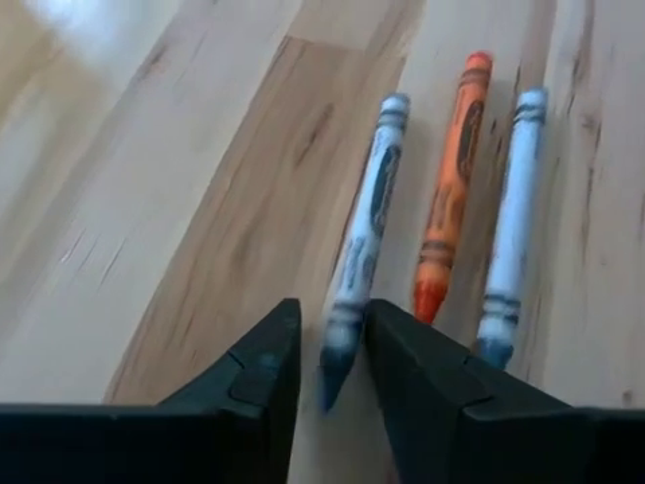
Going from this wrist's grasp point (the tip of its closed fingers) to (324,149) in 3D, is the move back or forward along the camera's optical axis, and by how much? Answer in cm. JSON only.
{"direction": "forward", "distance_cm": 2.4}

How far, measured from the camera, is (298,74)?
0.479 feet

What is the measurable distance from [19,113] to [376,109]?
119mm

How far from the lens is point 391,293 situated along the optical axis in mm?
115

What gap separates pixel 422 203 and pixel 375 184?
1.6 centimetres

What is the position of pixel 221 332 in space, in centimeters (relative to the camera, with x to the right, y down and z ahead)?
(-2.6, 2.3, 11.1)

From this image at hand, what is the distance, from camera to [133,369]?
0.352 ft

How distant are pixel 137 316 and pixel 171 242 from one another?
0.02 meters

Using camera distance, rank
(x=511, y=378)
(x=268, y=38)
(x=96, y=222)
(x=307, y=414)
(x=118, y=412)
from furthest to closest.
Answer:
(x=268, y=38) → (x=96, y=222) → (x=307, y=414) → (x=511, y=378) → (x=118, y=412)

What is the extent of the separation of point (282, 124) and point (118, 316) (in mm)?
75

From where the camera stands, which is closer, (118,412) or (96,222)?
(118,412)

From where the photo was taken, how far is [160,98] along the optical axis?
0.468ft

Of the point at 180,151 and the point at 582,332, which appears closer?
the point at 582,332

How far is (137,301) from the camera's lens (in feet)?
0.38

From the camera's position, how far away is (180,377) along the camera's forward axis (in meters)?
0.11

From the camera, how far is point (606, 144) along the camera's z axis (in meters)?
0.13

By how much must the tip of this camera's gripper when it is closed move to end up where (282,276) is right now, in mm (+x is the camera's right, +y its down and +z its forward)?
(-15, -11, 7)

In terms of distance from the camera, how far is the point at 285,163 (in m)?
0.13

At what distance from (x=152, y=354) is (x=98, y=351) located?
14 millimetres

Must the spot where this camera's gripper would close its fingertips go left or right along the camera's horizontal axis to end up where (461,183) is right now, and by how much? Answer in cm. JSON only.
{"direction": "right", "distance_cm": 3.3}

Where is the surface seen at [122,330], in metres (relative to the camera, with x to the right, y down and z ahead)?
(-0.052, 0.023, 0.111)

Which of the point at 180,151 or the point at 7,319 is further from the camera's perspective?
the point at 180,151

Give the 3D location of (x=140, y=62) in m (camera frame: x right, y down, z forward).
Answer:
(-0.064, -0.063, 0.149)

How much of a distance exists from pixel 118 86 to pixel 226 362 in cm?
11.8

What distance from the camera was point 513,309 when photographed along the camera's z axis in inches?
4.18

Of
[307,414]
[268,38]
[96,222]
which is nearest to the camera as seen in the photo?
[307,414]

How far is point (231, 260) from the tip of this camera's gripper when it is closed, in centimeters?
3.5
